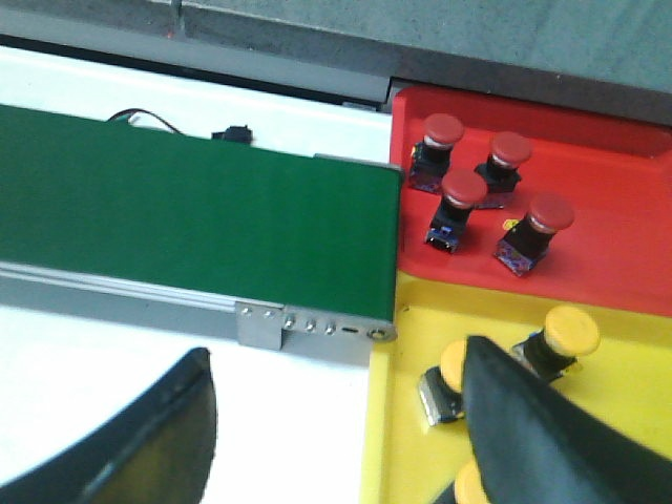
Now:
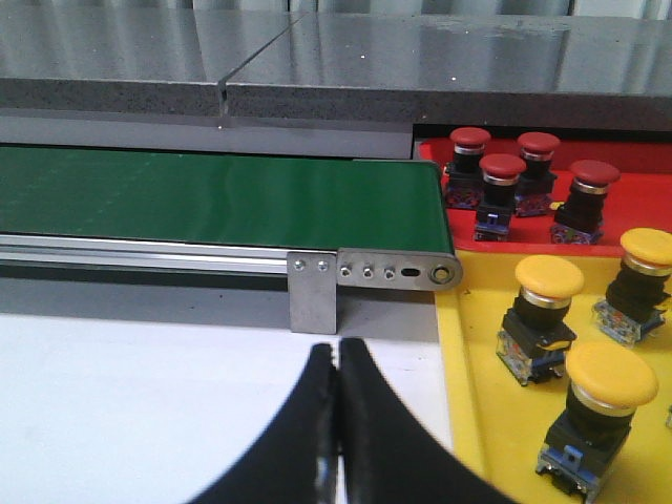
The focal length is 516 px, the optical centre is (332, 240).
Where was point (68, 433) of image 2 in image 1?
[35, 452]
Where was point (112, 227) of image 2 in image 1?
[60, 251]
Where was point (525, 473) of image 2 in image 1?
out of view
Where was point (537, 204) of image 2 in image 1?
[496, 199]
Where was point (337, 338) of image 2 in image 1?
[279, 358]
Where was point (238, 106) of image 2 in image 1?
[197, 29]
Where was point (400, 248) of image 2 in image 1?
[342, 310]
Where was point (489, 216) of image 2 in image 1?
[443, 229]
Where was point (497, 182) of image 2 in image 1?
[455, 204]
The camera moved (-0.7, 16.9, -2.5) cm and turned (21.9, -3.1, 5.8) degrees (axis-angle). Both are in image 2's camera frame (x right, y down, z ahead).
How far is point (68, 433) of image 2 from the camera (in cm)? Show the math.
In image 1: (35, 452)
Lens distortion: small
Without the rotation = (35, 452) rotated by (-21.9, 3.1, -5.8) degrees = (30, 769)
Shift in y = 769 − 433 = 336 px
Pixels from centre = 769 − 240 = 529 px
Depth = (focal length × move down − pixels from centre × move ahead) ÷ shift = (516 × 16.9 − 529 × (-2.5)) ÷ 336 = (8720.4 − (-1322.5)) ÷ 336 = 10042.9 ÷ 336 = 29.9 cm
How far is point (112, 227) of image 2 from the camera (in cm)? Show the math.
In image 1: (60, 251)
Lens distortion: small
Without the rotation = (60, 251) rotated by (-21.9, 3.1, -5.8) degrees = (84, 486)
Shift in y = 486 − 227 = 259 px
Pixels from centre = 486 − 240 = 246 px
Depth = (focal length × move down − pixels from centre × move ahead) ÷ shift = (516 × 16.9 − 246 × (-2.5)) ÷ 259 = (8720.4 − (-615)) ÷ 259 = 9335.4 ÷ 259 = 36.0 cm
